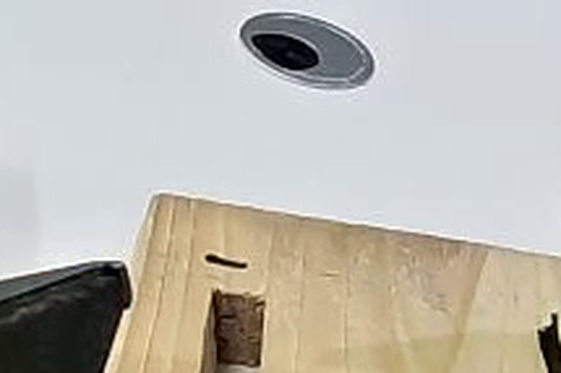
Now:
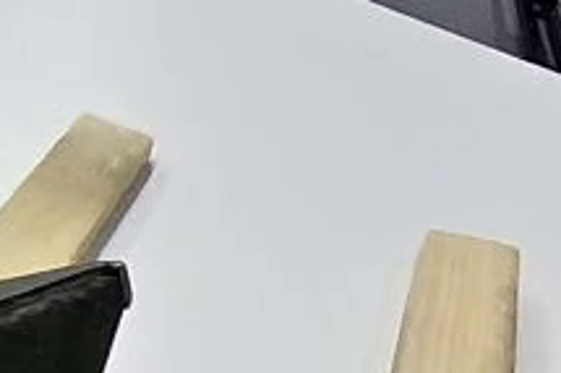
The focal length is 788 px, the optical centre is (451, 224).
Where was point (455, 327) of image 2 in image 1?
out of view
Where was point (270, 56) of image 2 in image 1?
out of view
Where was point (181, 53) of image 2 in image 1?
out of view
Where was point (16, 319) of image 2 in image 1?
on the gripper
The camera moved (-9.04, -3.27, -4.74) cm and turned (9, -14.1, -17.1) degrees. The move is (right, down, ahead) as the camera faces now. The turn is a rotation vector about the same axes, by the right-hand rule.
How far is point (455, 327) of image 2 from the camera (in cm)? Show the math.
Match in image 1: out of view, so can't triangulate
Depth by eye ≈ 24.8 cm
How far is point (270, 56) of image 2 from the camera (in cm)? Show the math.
Match in image 1: out of view, so can't triangulate
Depth by eye ≈ 35.9 cm
